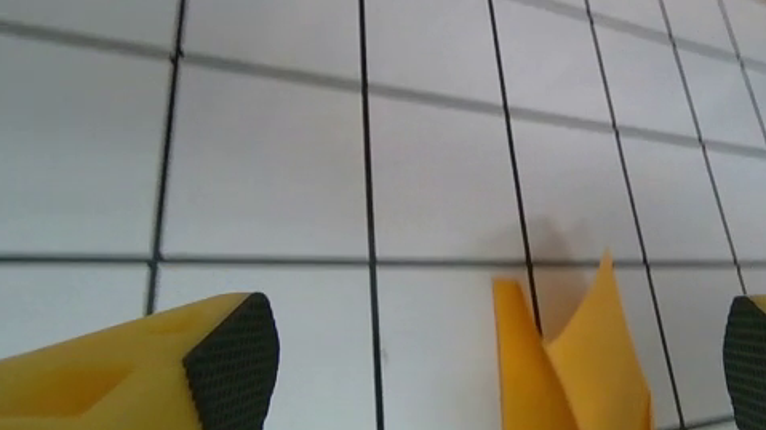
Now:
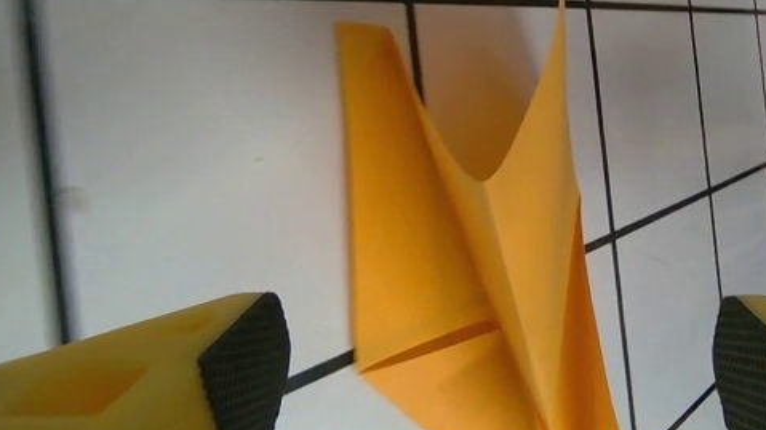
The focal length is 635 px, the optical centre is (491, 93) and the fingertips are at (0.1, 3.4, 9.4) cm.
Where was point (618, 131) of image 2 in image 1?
[681, 353]
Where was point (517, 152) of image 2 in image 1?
[574, 327]
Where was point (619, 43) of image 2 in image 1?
[675, 288]
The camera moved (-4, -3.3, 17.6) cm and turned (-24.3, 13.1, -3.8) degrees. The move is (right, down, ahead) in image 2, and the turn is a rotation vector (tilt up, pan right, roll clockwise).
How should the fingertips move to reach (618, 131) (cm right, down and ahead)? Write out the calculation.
Same point in image 1: (681, 353)
Lens distortion: small
With the camera's turn undone = (681, 353) rotated by (24.3, -13.1, 3.8) degrees = (513, 72)
Shift in x = 513 - 618 = -105 px
Pixels from centre = 513 - 491 = 22 px
Depth = (focal length · move right - pixels from centre · move ahead) / shift = (635 · (-4) - 22 · 17.6) / (-105) = (-2540 - 387.2) / (-105) = -2927.2 / (-105) = 27.9 cm
Right of the camera = (x - centre x) · depth / focal length = (618 - 491) · 27.9 / 635 = 5.6 cm
Down from the camera = (y - centre y) · depth / focal length = (131 - 93) · 27.9 / 635 = 1.7 cm
Offset = (right, down, depth) - fingertips = (5.6, 1.7, 27.9) - (0.1, 3.4, 9.4) = (5.5, -1.7, 18.5) cm
Between the fingers? no
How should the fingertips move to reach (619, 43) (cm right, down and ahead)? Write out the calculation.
Same point in image 1: (675, 288)
Lens distortion: small
With the camera's turn undone = (675, 288) rotated by (24.3, -13.1, 3.8) degrees = (516, 16)
Shift in x = 516 - 619 = -103 px
Pixels from centre = 516 - 491 = 25 px
Depth = (focal length · move right - pixels from centre · move ahead) / shift = (635 · (-4) - 25 · 17.6) / (-103) = (-2540 - 440) / (-103) = -2980 / (-103) = 28.9 cm
Right of the camera = (x - centre x) · depth / focal length = (619 - 491) · 28.9 / 635 = 5.8 cm
Down from the camera = (y - centre y) · depth / focal length = (43 - 93) · 28.9 / 635 = -2.3 cm
Offset = (right, down, depth) - fingertips = (5.8, -2.3, 28.9) - (0.1, 3.4, 9.4) = (5.7, -5.7, 19.5) cm
Between the fingers? no
